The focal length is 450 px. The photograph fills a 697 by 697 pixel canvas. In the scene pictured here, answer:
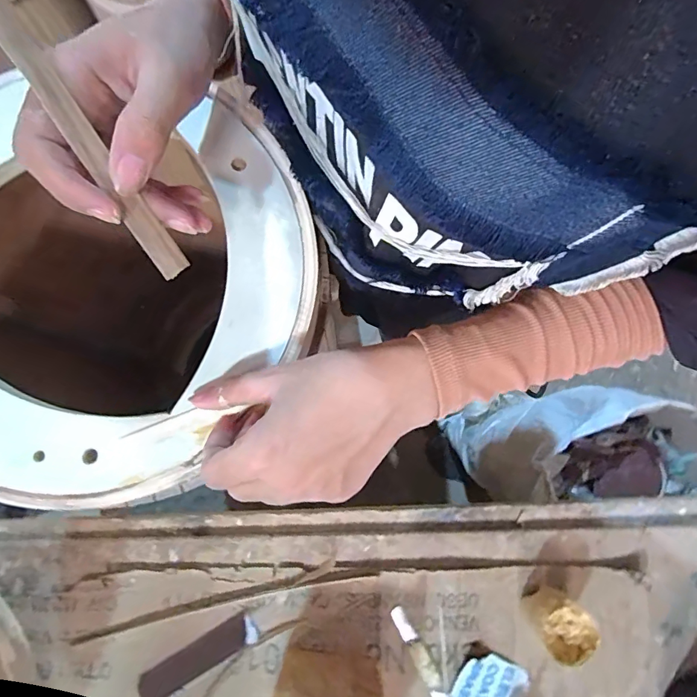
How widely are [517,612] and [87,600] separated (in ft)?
1.541

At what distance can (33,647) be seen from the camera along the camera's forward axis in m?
0.484

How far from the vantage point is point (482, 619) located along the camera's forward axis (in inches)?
19.11

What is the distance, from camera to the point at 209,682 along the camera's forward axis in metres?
0.478

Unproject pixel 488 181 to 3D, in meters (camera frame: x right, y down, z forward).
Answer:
(0.050, -0.060, 0.161)

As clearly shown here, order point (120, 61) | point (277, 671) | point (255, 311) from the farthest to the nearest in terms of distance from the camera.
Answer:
point (277, 671) > point (255, 311) > point (120, 61)

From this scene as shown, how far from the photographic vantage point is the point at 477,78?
141mm

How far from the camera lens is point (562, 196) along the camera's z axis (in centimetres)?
15.8

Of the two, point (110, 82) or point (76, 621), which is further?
point (76, 621)

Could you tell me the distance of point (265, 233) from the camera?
1.021 feet

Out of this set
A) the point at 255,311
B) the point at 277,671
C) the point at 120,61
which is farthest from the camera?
the point at 277,671

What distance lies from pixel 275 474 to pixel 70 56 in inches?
8.36

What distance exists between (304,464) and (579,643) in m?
0.396

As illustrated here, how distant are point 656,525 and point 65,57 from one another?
0.668 metres

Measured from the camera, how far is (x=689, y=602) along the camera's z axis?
50.1 centimetres

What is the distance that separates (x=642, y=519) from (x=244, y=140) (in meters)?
0.579

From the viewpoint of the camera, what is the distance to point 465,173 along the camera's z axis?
16.2 centimetres

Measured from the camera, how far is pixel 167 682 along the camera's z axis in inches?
18.11

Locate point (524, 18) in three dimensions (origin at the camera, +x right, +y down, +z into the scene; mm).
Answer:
(49, -92, 126)

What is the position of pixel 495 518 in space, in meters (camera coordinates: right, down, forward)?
(0.174, 0.200, 0.524)

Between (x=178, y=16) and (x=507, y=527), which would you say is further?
(x=507, y=527)

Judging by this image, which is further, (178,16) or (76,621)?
(76,621)

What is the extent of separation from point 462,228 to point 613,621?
0.515m
